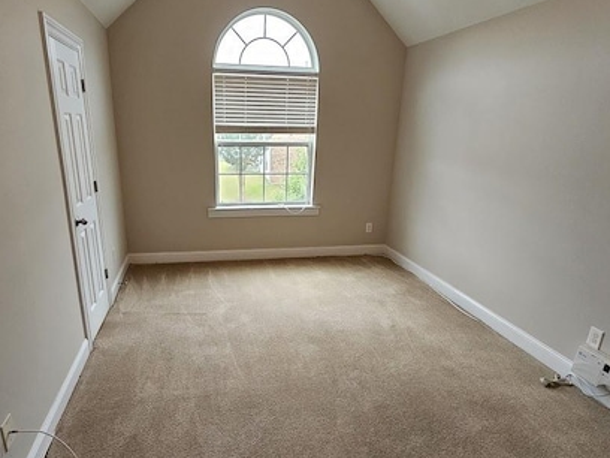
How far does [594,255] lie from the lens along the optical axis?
2413 millimetres

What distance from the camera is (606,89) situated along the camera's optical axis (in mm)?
2350

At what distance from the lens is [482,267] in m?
3.33

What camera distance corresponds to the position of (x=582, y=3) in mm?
2480

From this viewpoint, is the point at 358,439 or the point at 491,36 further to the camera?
the point at 491,36

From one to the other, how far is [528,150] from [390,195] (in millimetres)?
1895

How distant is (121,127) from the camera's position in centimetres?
381

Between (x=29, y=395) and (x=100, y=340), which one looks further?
(x=100, y=340)

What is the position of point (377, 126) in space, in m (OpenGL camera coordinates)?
(0.74, 1.06, -4.48)

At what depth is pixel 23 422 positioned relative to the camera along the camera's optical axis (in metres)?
1.57

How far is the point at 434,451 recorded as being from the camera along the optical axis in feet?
6.23

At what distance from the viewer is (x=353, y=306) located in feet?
11.3

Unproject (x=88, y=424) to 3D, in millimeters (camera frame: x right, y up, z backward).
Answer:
(-1083, -977, -1919)

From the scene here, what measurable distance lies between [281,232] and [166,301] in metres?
1.57

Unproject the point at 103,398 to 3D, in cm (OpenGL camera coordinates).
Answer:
(-110, -93, -212)

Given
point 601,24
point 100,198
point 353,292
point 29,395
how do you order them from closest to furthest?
1. point 29,395
2. point 601,24
3. point 100,198
4. point 353,292

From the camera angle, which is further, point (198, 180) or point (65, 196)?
point (198, 180)

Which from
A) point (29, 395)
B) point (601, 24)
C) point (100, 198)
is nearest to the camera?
point (29, 395)

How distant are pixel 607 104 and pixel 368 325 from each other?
1931mm

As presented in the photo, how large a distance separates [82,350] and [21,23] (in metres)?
1.77

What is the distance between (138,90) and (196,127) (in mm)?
607

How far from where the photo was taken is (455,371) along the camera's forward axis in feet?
8.44

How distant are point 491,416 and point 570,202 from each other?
1.33 metres
